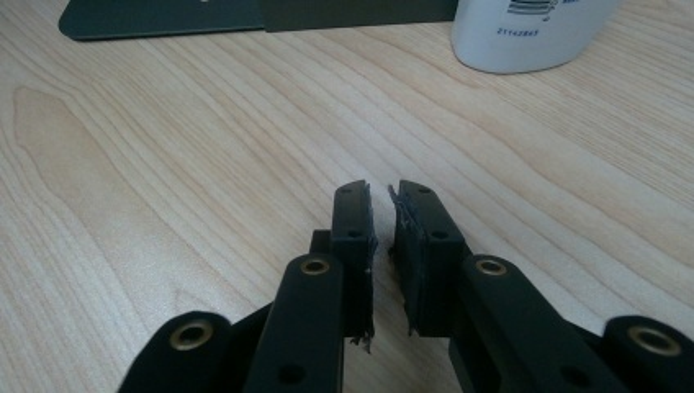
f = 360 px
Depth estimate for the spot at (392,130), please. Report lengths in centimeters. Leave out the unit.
13.2
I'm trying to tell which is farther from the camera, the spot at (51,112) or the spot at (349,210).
spot at (51,112)
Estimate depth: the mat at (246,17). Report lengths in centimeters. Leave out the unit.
16.4
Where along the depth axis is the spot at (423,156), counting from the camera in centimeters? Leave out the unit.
12.7
